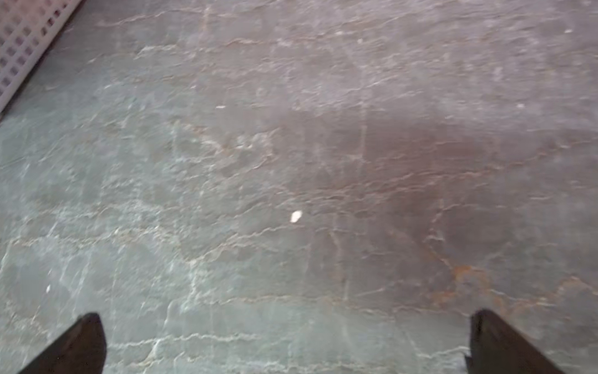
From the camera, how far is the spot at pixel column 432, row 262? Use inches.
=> 8.4 inches
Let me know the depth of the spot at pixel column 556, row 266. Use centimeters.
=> 20.2 centimeters
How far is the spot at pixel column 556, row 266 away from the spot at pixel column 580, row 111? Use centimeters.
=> 8.8 centimeters
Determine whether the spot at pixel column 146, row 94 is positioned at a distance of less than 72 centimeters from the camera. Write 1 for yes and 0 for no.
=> 1
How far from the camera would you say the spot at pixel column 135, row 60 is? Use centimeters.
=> 30.6 centimeters
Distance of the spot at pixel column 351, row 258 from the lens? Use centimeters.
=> 22.3 centimeters
